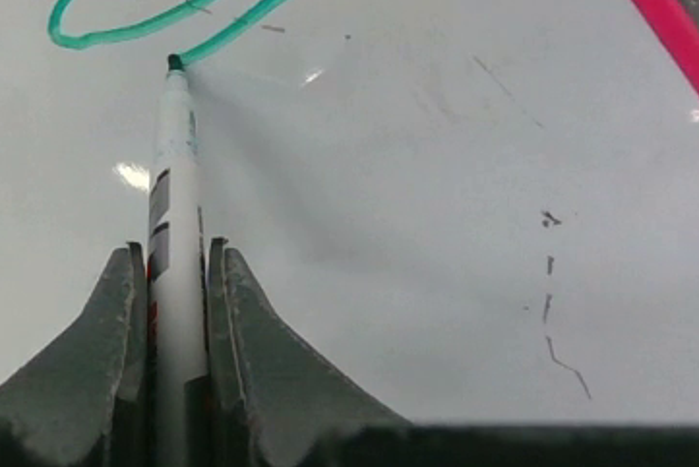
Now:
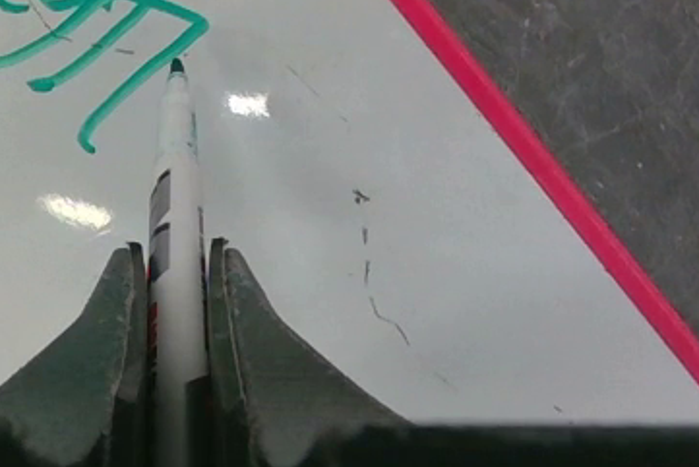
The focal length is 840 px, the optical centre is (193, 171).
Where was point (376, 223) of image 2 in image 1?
[572, 260]
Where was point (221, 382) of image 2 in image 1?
on the gripper
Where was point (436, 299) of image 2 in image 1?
[638, 354]
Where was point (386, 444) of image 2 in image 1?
on the gripper
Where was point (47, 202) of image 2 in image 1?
hidden
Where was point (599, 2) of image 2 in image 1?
out of view
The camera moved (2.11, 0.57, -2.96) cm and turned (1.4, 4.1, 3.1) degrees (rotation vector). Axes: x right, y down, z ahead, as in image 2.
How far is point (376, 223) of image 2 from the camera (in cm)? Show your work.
Same point in image 1: (572, 260)
Lens distortion: small
Corrected for the turn = (572, 260) rotated by (-1.4, -4.1, -3.1) degrees = (507, 259)
Shift in x = 507 − 376 = 131 px
Pixels from centre = 507 − 193 = 314 px
Depth = (focal length × move right − pixels from centre × move ahead) / shift = (840 × 2.11 − 314 × (-2.96)) / 131 = (1772.4 − (-929.44)) / 131 = 2701.84 / 131 = 20.6 cm
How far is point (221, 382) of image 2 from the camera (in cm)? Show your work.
Same point in image 1: it moves with the camera, so can't triangulate
Depth by eye ≈ 8.4 cm
